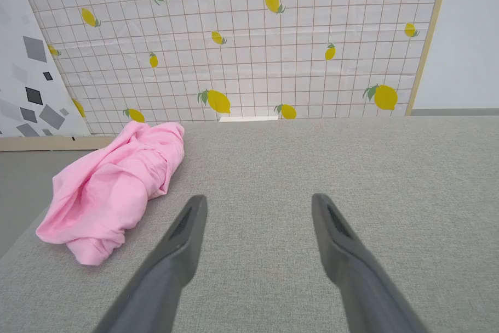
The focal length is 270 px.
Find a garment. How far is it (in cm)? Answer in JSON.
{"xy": [107, 186], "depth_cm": 29.0}
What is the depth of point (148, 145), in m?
0.319
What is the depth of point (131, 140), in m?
0.346
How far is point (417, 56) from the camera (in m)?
0.826
